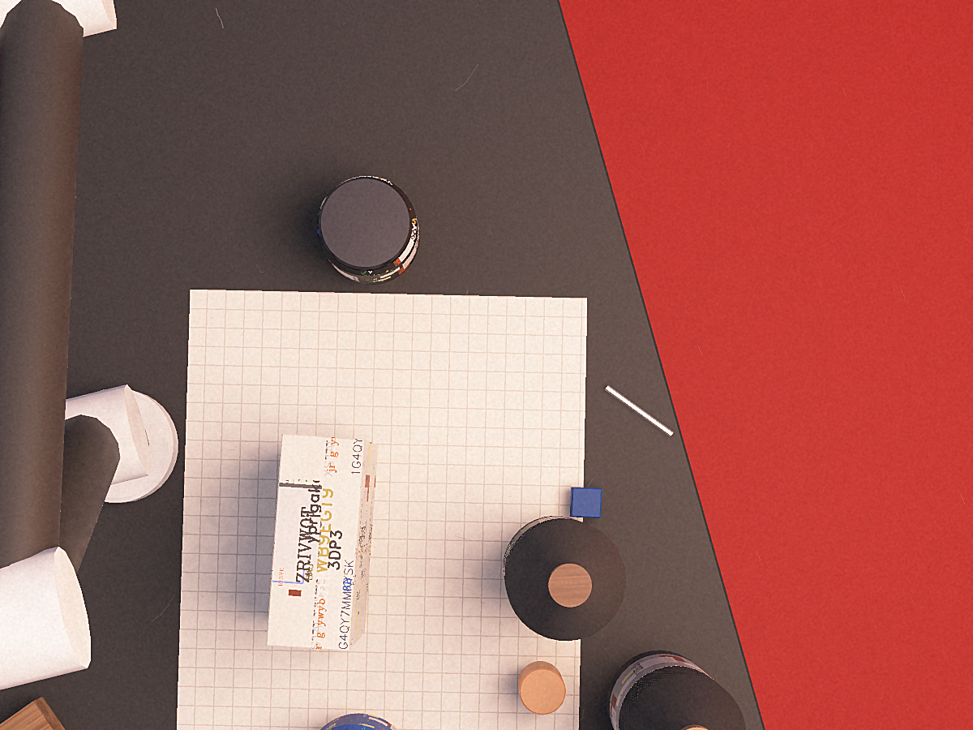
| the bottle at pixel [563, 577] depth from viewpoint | 1.4 meters |
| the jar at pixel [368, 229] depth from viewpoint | 1.7 meters |
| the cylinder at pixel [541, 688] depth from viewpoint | 1.7 meters |
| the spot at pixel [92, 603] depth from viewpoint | 1.8 meters |
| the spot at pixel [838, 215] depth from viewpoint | 2.7 meters |
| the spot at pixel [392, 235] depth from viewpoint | 1.7 meters |
